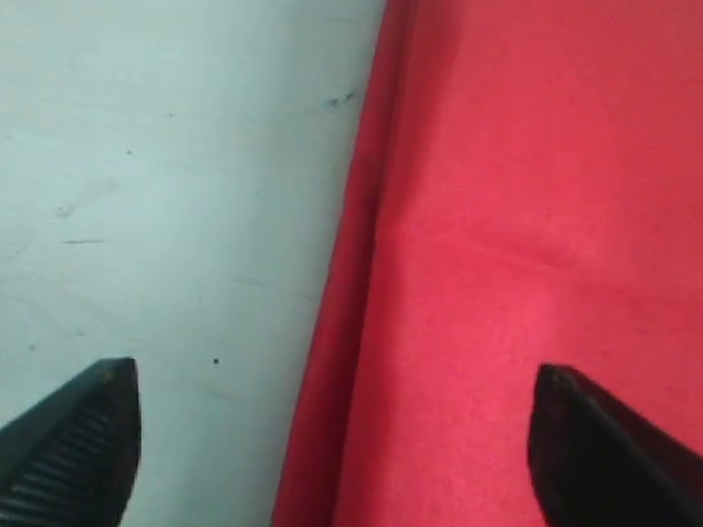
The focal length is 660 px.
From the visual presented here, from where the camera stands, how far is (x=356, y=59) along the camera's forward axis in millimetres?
186

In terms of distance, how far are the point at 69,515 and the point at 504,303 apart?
0.119m

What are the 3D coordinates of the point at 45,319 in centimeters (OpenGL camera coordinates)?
(-7.5, -1.4, -16.2)

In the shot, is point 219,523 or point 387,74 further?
point 387,74

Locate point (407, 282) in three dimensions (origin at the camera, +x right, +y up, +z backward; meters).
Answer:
(0.015, -0.005, -0.172)

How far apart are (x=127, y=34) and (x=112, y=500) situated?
12.5 centimetres

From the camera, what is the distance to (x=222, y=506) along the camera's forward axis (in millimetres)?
160

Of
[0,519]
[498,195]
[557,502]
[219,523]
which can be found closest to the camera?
[0,519]

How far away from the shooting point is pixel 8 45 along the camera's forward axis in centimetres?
17.3

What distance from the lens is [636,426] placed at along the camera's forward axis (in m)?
0.096

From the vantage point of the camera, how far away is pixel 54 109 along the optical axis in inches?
6.74

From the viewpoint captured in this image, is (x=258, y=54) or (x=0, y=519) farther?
(x=258, y=54)

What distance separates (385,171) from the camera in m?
0.179

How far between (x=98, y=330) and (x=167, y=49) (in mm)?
78

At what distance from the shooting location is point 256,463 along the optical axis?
0.534 feet

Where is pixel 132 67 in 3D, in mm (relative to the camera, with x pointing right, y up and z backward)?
(-59, 53, -176)

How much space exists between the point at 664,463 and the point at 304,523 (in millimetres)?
96

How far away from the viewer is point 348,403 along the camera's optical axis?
0.165 metres

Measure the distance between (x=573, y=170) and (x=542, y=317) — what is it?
43 millimetres

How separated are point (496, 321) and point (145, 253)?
3.65 inches

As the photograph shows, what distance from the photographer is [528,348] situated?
176mm

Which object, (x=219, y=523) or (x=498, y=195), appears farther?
(x=498, y=195)

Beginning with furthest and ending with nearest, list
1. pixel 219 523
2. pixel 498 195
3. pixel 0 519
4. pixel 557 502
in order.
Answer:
pixel 498 195 > pixel 219 523 > pixel 557 502 > pixel 0 519
